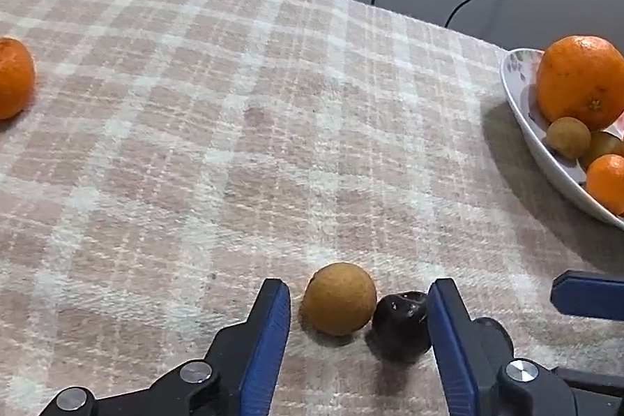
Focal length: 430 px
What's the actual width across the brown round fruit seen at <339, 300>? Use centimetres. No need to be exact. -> 2 centimetres
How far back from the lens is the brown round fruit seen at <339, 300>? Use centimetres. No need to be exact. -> 13 centimetres
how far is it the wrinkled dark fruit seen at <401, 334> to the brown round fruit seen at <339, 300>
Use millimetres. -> 25 millimetres
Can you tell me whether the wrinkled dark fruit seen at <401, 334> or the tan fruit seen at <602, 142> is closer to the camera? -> the wrinkled dark fruit
